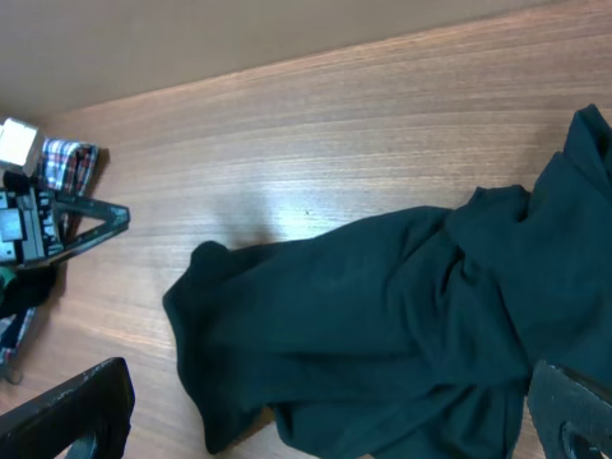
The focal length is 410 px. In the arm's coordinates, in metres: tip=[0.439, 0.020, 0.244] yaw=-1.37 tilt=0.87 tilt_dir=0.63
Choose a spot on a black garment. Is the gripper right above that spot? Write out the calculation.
Black garment: pixel (376, 327)
Spot straight below the gripper: (486, 375)
Gap right in the picture: about -0.083 m
Gap up in the picture: about 0.037 m
Picture right, in the arm's axes = (cos(yaw), sin(yaw)) = (cos(-1.37), sin(-1.37)) = (0.199, -0.980)
Picture up, in the arm's axes = (-sin(yaw), cos(yaw)) = (0.980, 0.199)
Move = gap right * picture right + gap up * picture up = -0.083 * (0.199, -0.980) + 0.037 * (0.980, 0.199) = (0.020, 0.089) m
Target = tip + move = (0.439, 0.020) + (0.020, 0.089) = (0.459, 0.109) m
Length of the move = sqrt(0.020^2 + 0.089^2) = 0.091 m
Lined up (within 0.02 m)? 0.091 >= 0.02, so no
